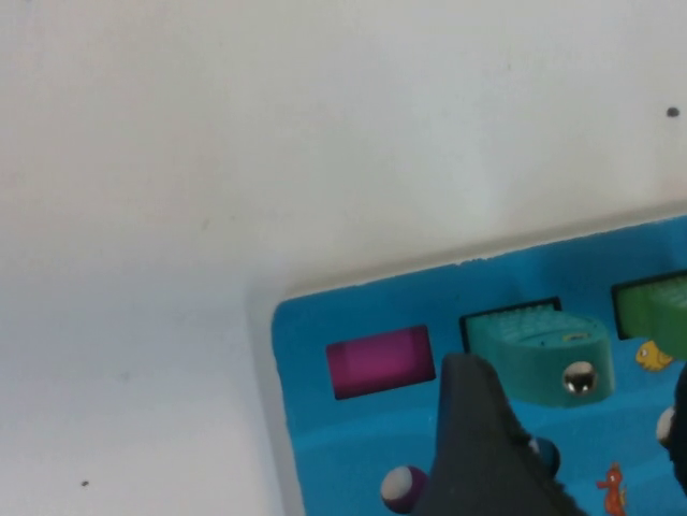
what is distance of the spot at (360, 17) to the camera
Reply in plain English.
Answer:
I'd say 16.0 centimeters.
Length of the straight line joining the spot at (286, 488) and the spot at (303, 226)? Reply in plain English.
Answer:
6.8 centimeters or so.
farther from camera: the spot at (273, 144) or the spot at (547, 396)? Reply in plain English.
Answer:
I'd go with the spot at (273, 144).
Can you tell how far the spot at (86, 339) is from the camera? Reply in plain English.
Answer:
Looks like 16.3 centimeters.
For this image, determine the depth of the spot at (244, 478). Reply in plain English.
Answer:
16.9 centimeters from the camera.
How far do you reckon the spot at (360, 17) is from the spot at (244, 478)? Reply in plain English.
Answer:
Roughly 12.0 centimeters in a straight line.
